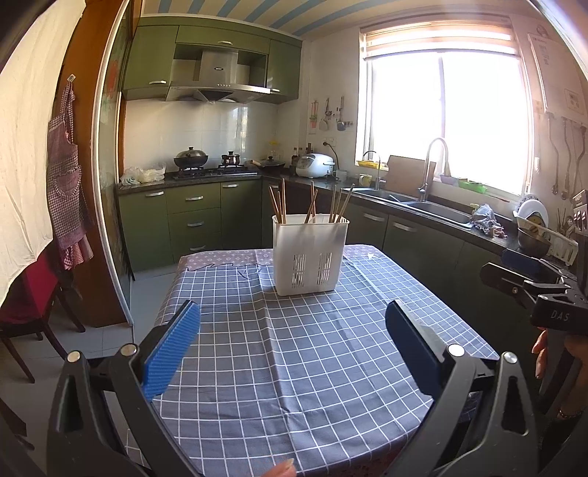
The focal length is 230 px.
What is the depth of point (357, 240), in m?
1.231
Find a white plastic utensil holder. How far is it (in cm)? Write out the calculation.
Location: (311, 254)
Endpoints: (273, 255), (342, 254)
Size in the image = √((342 − 273)² + (255 − 254)²) = 69 px
True size ≈ 14.0 cm
Distance = focal length × true size / size in the image = 230 × 14.0 / 69 = 46.7 cm
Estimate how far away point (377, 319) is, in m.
0.395
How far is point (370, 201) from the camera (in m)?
1.101
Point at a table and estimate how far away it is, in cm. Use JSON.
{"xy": [294, 367], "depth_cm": 29.1}
